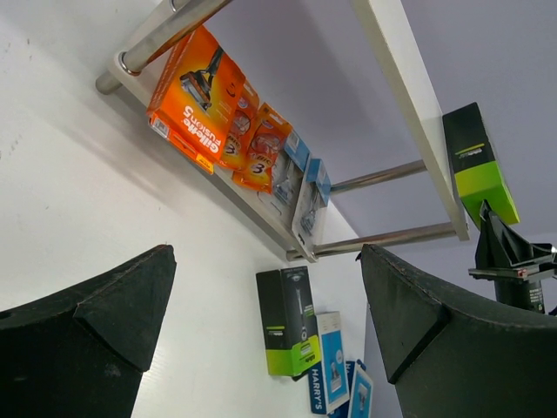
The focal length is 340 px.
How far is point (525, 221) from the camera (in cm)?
85.6
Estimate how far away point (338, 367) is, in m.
0.72
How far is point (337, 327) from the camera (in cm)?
75.3
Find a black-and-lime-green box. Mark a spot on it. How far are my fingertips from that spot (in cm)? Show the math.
Where the fingertips would meet: pixel (267, 251), depth ≈ 14.9 cm
Black-and-lime-green box: pixel (289, 320), depth ≈ 58.6 cm
Ahead = object depth − fingertip depth = 58.6 − 14.9 = 43.7 cm
Right of the fingertips ≈ 2.1 cm
Down from the fingertips ≈ 16.6 cm
Straight-line distance = √(ahead² + right² + down²) = √(43.7² + 2.1² + 16.6²) = 46.8 cm
